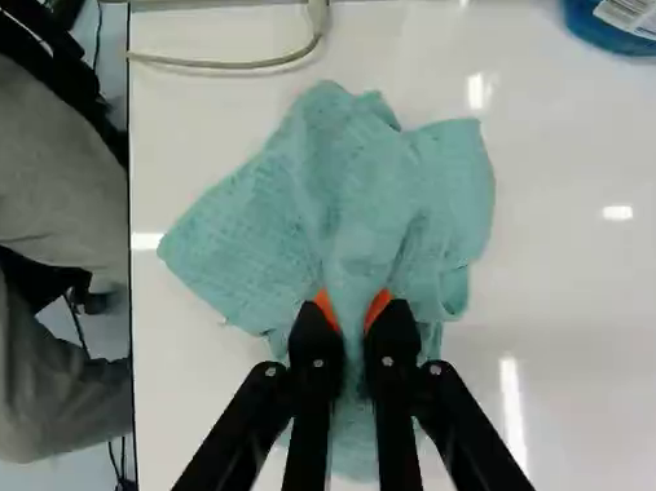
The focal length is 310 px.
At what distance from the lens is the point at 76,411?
1.594 feet

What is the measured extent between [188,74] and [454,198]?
0.20m

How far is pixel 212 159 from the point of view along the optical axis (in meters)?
0.22

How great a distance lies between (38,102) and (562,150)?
623mm

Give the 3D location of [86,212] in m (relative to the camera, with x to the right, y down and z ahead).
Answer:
(-0.305, -0.042, 0.413)

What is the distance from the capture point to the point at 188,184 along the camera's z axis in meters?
0.22

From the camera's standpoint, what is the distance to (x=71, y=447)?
48.8 centimetres

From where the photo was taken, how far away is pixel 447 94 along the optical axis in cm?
21.4

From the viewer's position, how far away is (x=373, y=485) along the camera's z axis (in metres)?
0.19

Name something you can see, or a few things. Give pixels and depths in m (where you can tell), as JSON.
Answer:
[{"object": "cable", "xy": [233, 63]}, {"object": "towel", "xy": [316, 202], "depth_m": 0.156}]

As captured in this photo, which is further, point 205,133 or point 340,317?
point 205,133

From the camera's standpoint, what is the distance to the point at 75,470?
3.181ft

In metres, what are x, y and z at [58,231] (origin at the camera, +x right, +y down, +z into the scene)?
(-0.341, -0.018, 0.417)

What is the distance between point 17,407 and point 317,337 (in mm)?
542

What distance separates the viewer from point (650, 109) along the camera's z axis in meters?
0.20

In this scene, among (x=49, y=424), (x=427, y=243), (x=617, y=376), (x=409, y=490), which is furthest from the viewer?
(x=49, y=424)

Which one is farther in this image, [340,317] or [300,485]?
[340,317]

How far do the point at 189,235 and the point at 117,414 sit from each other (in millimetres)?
526
